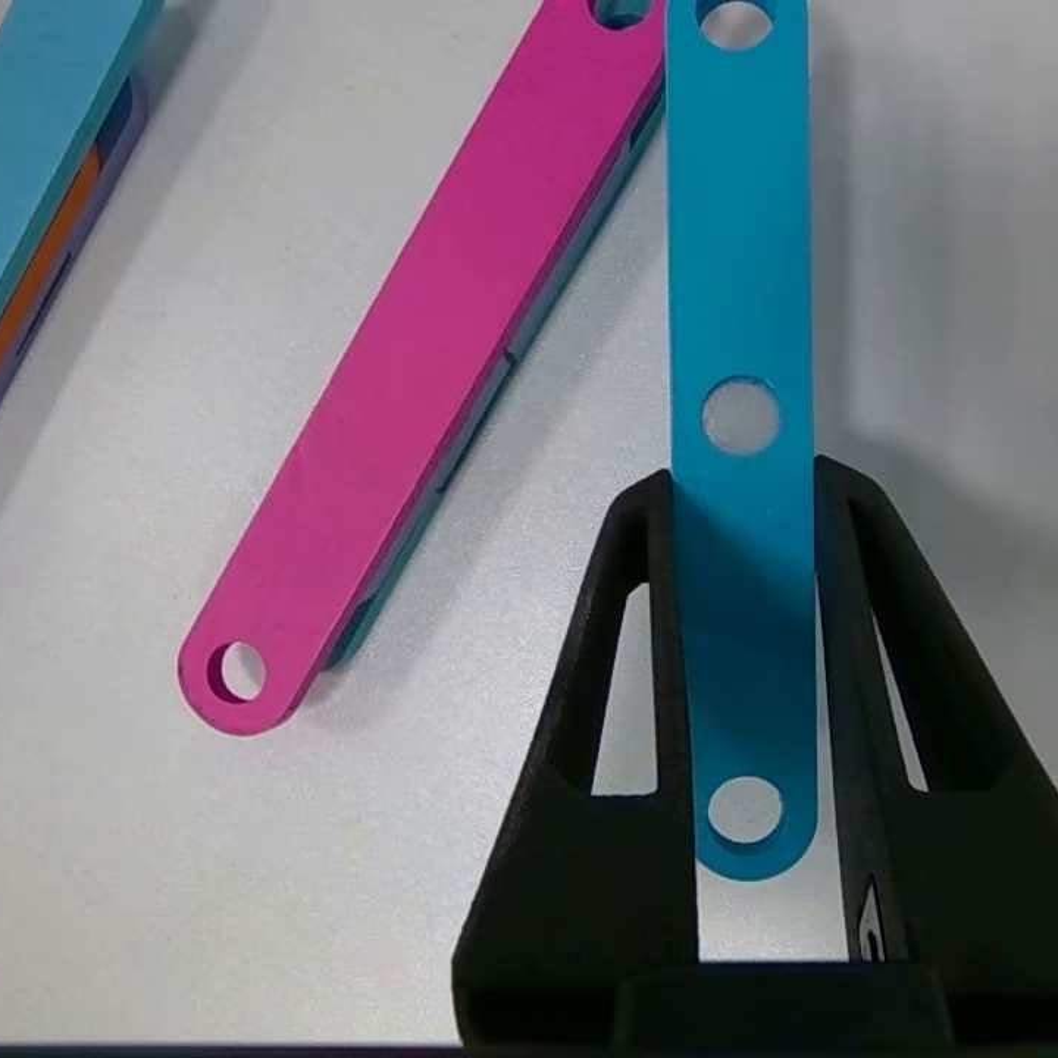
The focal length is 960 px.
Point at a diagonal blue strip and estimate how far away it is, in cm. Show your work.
Location: (738, 281)
Edge pixels: (670, 441), (814, 439)
Apparent size = √((814 - 670)² + (441 - 439)²) = 144 px
Physical size ≈ 1.8 cm
Distance = focal length · physical size / apparent size = 960 · 1.8 / 144 = 12.0 cm
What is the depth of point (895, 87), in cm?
13.9
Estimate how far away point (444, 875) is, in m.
0.150
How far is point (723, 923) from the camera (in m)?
0.144
